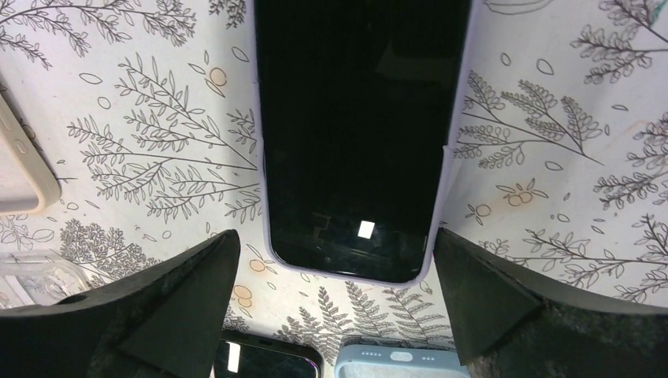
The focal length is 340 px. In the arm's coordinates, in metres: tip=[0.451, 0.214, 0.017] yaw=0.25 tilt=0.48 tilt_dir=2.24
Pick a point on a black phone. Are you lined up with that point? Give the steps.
Black phone: pixel (358, 57)
Where the gripper would land: (335, 234)
Error right in the picture ≈ 0.009 m
Error up in the picture ≈ 0.072 m
Picture right, in the arm's axes = (cos(yaw), sin(yaw)) = (cos(0.25), sin(0.25)) = (0.969, 0.247)
Picture up, in the arm's axes = (-sin(yaw), cos(yaw)) = (-0.247, 0.969)
Move = error right · picture right + error up · picture up = 0.009 · (0.969, 0.247) + 0.072 · (-0.247, 0.969) = (-0.009, 0.072) m
New position = tip + move = (0.451, 0.214) + (-0.009, 0.072) = (0.442, 0.286) m
Distance to move = √((-0.009)² + 0.072²) = 0.073 m
Lined up (within 0.02 m)? 0.073 ≥ 0.02, so no
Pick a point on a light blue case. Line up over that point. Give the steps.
Light blue case: pixel (365, 361)
Where the gripper would land: (335, 234)
Error right in the picture ≈ 0.015 m
Error up in the picture ≈ -0.080 m
Picture right, in the arm's axes = (cos(yaw), sin(yaw)) = (cos(0.25), sin(0.25)) = (0.969, 0.247)
Picture up, in the arm's axes = (-sin(yaw), cos(yaw)) = (-0.247, 0.969)
Move = error right · picture right + error up · picture up = 0.015 · (0.969, 0.247) + (-0.080) · (-0.247, 0.969) = (0.034, -0.074) m
New position = tip + move = (0.451, 0.214) + (0.034, -0.074) = (0.485, 0.140) m
Distance to move = √(0.034² + (-0.074)²) = 0.081 m
Already lined up (within 0.02 m)? 0.081 ≥ 0.02, so no
